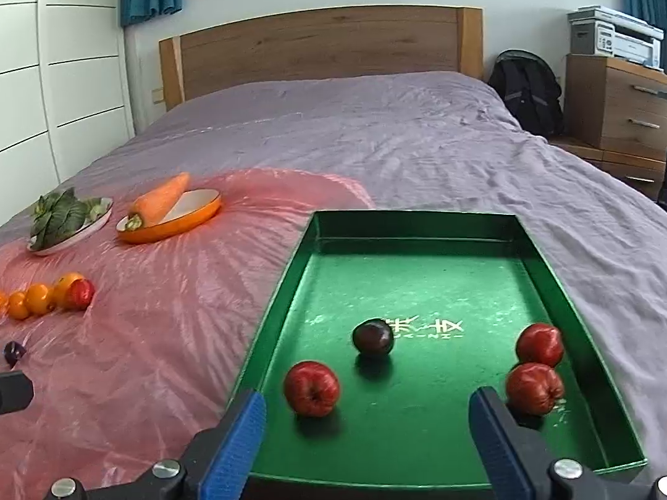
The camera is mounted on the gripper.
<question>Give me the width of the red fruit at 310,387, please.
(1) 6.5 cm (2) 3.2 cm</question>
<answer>(2) 3.2 cm</answer>
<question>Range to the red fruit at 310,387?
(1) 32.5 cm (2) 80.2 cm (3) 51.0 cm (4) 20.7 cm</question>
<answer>(4) 20.7 cm</answer>
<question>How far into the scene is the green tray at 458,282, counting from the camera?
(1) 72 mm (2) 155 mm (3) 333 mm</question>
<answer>(3) 333 mm</answer>
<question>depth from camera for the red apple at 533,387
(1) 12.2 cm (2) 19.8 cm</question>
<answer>(2) 19.8 cm</answer>
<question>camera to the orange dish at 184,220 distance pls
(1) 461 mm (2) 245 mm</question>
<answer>(1) 461 mm</answer>
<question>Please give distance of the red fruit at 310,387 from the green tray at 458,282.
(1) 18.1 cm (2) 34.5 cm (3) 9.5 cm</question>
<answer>(1) 18.1 cm</answer>
